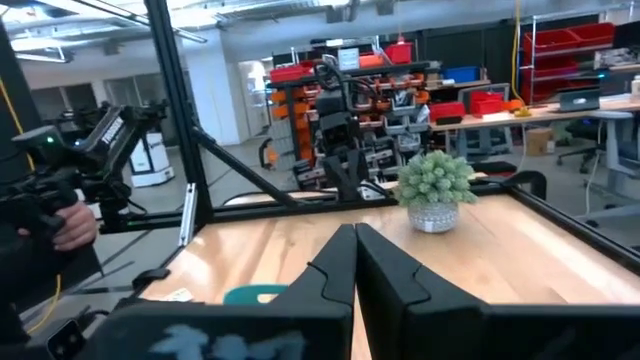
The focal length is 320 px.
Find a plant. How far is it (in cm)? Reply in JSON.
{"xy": [434, 175], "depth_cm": 55.2}
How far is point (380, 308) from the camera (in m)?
0.07
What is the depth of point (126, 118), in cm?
84.7
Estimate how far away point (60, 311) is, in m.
1.93
